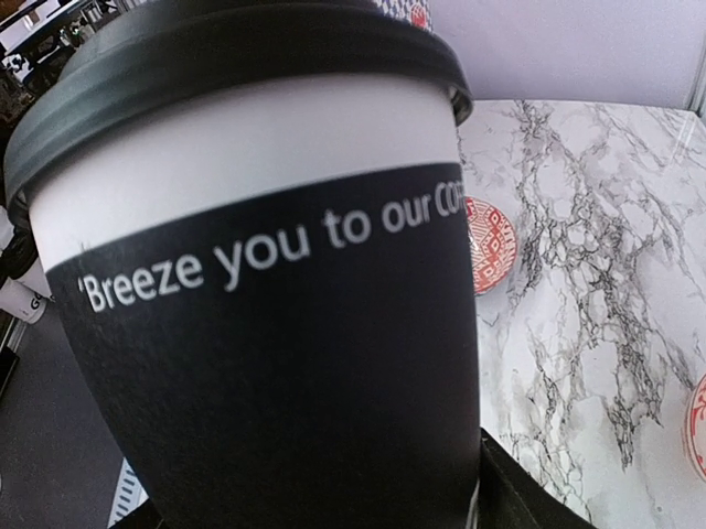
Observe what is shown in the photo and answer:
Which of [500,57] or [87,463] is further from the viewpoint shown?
[500,57]

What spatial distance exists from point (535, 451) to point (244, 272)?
1.079 feet

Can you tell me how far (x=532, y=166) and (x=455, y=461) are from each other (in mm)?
483

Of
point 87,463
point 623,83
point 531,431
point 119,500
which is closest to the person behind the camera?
point 531,431

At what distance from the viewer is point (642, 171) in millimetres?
406

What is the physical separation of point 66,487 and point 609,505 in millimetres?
595

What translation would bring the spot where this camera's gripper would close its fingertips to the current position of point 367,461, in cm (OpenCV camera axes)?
(0.2, -2.2, -4.2)

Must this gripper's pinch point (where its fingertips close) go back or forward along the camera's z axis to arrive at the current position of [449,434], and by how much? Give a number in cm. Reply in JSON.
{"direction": "back", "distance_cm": 3.3}

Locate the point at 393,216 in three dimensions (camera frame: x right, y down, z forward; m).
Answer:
(0.007, -0.006, 0.050)

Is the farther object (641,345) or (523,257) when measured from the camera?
(523,257)

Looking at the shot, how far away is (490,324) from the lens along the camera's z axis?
0.350 m

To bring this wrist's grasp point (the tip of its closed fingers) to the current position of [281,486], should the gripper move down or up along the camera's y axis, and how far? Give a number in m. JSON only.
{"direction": "up", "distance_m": 0.019}

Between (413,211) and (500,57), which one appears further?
(500,57)

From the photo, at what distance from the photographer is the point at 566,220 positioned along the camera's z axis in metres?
0.394

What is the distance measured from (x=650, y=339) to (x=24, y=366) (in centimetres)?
87.1

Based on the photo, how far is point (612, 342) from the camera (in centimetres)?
30.2

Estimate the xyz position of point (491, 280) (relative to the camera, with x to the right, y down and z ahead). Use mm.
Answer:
(135, 17, 332)

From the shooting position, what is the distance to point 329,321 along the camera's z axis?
0.047 m

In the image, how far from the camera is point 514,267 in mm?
379

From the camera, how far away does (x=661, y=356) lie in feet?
0.907

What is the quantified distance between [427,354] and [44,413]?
609mm

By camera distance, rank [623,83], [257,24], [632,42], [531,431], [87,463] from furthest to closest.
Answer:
[623,83]
[632,42]
[87,463]
[531,431]
[257,24]

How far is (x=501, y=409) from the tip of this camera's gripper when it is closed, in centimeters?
26.1

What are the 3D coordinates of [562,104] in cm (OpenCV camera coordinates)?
(35.9, -26.1, 52.1)

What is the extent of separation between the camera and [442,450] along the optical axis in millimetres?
60

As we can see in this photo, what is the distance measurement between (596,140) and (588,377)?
363 mm

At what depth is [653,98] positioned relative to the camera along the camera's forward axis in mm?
497
